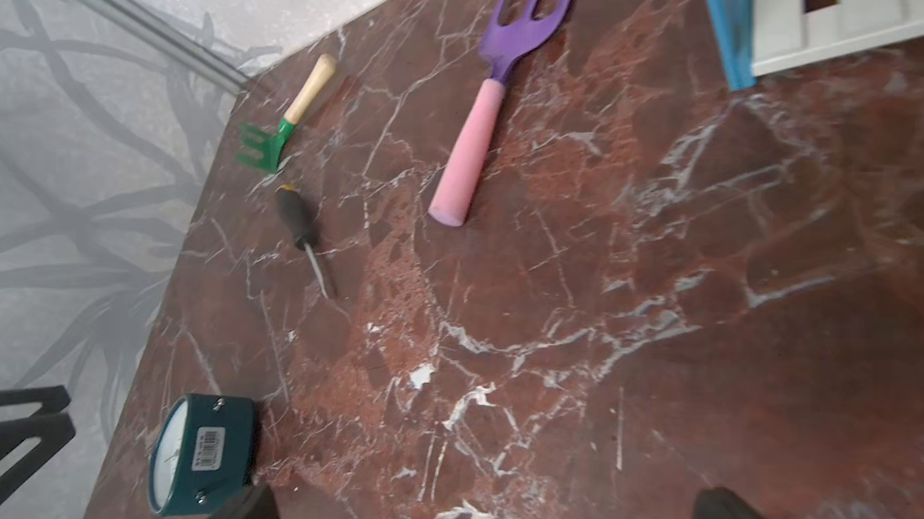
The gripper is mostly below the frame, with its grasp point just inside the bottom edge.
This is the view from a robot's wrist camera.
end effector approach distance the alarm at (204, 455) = 0.182 meters
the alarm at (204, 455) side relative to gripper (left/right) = Left
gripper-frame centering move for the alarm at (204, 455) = Left by 0.221 meters, down by 0.202 meters
